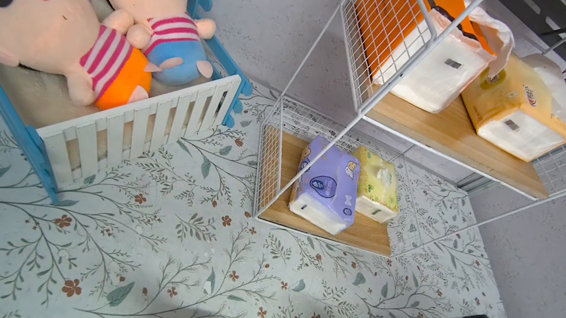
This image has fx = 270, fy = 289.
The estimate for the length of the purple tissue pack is 146 millimeters.
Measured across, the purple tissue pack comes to 104 millimeters.
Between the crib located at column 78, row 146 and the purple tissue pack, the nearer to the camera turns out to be the crib.
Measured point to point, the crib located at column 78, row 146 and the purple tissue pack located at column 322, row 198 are 332 millimeters apart.
